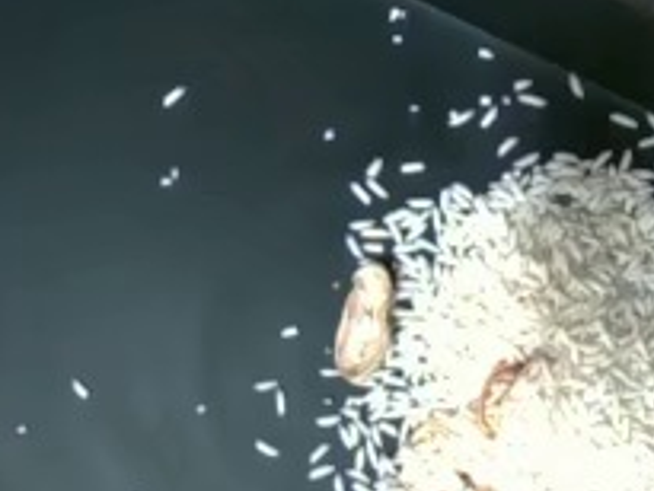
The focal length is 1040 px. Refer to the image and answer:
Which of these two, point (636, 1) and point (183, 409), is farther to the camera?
point (183, 409)

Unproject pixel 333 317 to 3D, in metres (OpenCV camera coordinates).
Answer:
(0.002, 0.018, 0.256)

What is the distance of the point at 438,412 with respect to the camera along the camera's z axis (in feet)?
0.81

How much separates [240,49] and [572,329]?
10.3 cm

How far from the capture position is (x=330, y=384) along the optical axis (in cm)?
25.5

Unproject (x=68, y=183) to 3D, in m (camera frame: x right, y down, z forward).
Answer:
(-0.059, -0.014, 0.267)

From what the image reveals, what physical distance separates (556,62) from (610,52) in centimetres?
1.7

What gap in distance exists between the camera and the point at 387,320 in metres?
0.25

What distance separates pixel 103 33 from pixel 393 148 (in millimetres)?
73

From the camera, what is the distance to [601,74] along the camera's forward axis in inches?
9.61

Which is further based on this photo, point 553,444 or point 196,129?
point 196,129

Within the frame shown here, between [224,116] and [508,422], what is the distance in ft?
0.33

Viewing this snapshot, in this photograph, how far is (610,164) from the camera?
0.813ft

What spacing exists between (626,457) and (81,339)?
134 millimetres

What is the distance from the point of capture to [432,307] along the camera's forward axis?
0.25 m

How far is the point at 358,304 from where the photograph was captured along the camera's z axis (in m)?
0.25

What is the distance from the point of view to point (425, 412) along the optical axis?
249 millimetres

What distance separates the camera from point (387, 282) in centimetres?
25.0

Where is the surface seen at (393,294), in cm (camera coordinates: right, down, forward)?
(1.7, 1.2, 25.3)

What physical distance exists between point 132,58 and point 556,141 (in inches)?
4.04
